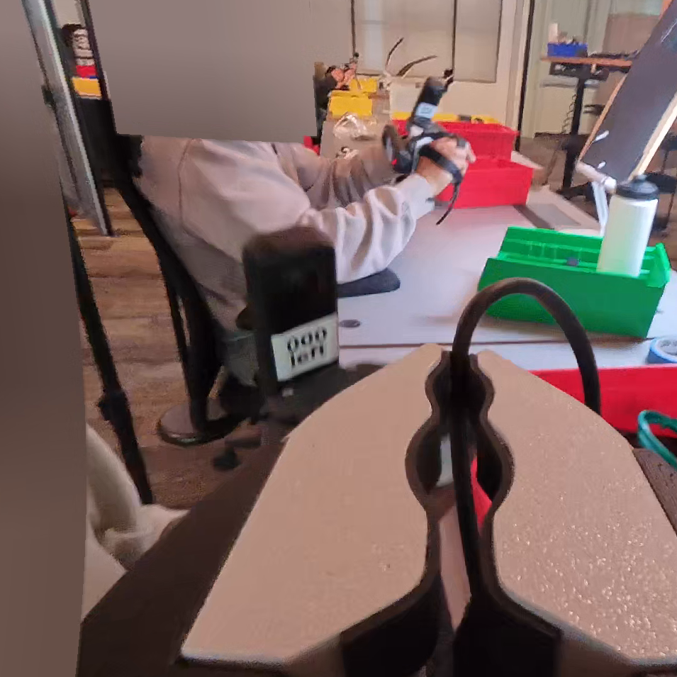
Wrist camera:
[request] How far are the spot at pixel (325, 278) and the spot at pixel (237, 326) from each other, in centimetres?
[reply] roughly 86.3 centimetres
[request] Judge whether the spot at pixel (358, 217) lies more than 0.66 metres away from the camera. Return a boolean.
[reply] True
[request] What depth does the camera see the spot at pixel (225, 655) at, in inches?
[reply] About 2.6 inches.
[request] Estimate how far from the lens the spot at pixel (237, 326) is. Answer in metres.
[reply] 1.155 metres from the camera.
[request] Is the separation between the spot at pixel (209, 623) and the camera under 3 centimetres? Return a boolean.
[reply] False
